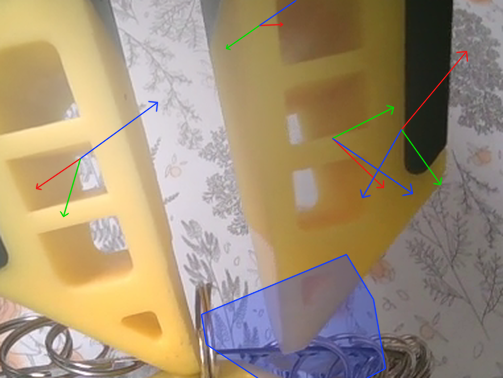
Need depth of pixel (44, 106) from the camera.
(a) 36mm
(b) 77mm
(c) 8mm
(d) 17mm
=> (b)
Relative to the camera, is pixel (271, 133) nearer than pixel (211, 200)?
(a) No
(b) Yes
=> (b)
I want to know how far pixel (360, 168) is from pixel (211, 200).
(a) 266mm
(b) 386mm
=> (a)
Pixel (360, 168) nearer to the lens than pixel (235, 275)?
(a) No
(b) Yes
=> (b)
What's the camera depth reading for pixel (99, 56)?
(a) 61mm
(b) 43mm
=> (a)
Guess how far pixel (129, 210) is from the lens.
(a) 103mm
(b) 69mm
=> (b)
